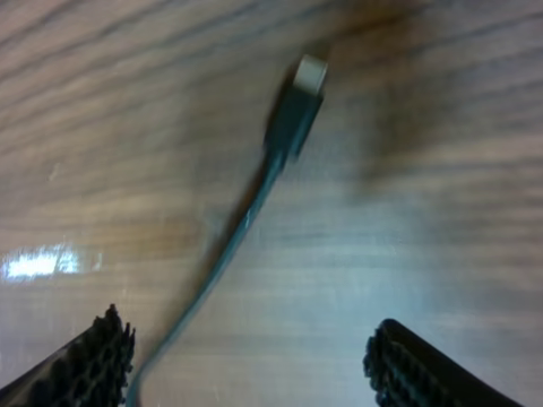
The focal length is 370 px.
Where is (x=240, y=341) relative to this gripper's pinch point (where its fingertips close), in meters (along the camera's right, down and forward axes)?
(-0.011, 0.028, 0.070)

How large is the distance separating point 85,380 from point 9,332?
17.2 centimetres

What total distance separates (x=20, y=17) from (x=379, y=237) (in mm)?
134

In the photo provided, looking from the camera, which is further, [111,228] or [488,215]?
[111,228]

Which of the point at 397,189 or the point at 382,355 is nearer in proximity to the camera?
the point at 382,355

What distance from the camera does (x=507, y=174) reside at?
0.356 ft

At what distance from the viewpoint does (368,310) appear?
143 millimetres

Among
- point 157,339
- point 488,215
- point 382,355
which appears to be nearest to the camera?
point 382,355

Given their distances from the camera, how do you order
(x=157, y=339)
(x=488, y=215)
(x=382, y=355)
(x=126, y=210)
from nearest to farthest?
(x=382, y=355) → (x=488, y=215) → (x=126, y=210) → (x=157, y=339)

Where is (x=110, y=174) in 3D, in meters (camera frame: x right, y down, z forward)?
(-0.059, -0.011, 0.132)

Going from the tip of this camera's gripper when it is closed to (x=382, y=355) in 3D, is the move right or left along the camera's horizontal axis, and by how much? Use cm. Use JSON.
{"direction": "right", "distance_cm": 3.1}

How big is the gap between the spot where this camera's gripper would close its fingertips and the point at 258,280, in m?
0.051

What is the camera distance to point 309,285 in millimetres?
142

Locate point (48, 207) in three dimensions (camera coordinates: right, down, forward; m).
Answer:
(-0.091, 0.002, 0.145)

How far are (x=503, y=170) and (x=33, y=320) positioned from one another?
21.7 cm

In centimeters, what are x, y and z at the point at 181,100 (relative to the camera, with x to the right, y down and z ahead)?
(-2.8, -3.2, 11.4)

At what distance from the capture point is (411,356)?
7.6cm

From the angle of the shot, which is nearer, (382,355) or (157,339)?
(382,355)

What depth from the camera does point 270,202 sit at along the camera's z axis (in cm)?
12.7

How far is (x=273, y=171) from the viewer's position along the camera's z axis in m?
0.119

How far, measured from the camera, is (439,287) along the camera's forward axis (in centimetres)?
13.3

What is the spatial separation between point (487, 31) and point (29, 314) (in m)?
0.222

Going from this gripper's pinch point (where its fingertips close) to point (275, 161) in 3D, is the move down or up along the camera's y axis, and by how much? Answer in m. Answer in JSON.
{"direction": "up", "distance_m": 0.048}

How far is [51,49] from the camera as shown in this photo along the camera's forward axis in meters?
0.112

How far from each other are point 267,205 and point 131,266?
6.8 cm

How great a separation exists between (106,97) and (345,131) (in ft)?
0.253

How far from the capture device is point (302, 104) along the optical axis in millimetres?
102
